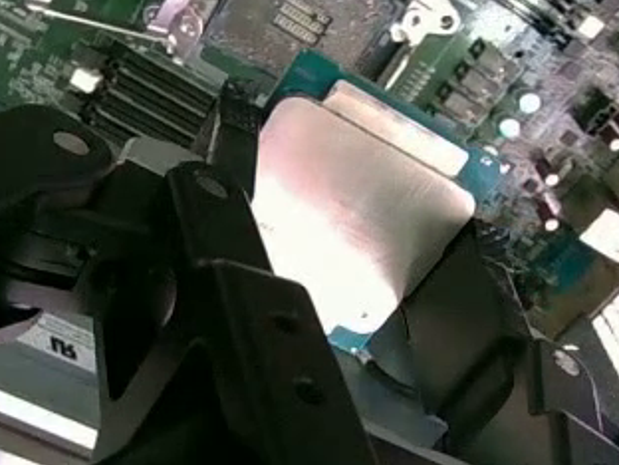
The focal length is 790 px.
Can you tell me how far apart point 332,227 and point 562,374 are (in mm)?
50

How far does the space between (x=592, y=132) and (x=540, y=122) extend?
0.85 inches

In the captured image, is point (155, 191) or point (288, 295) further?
point (155, 191)

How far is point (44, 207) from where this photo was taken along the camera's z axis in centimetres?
9.6

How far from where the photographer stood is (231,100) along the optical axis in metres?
0.14

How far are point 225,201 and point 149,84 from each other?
0.705ft

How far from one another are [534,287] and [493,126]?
8.3cm

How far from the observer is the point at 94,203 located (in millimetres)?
103

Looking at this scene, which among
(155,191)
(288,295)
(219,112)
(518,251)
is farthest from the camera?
(518,251)

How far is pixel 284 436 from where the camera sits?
2.78 inches

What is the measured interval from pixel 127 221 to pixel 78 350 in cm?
13.8

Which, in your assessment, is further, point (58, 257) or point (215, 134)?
point (215, 134)

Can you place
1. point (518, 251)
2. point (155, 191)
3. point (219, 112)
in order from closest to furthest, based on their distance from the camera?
point (155, 191)
point (219, 112)
point (518, 251)

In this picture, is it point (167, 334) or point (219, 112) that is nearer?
point (167, 334)

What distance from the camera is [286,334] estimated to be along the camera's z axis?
8.4 cm

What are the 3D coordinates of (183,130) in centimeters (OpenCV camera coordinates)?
(-5.1, -4.1, 31.9)

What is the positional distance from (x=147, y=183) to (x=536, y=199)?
25.8 centimetres

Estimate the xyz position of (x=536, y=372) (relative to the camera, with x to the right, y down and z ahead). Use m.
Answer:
(0.033, 0.020, 0.115)

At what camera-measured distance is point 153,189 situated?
11.2 centimetres

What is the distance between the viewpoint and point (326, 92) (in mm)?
136

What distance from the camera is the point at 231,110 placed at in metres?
0.14

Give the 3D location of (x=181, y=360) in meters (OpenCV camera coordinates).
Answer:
(-0.014, 0.014, 0.088)

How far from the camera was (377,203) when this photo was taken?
0.14 meters
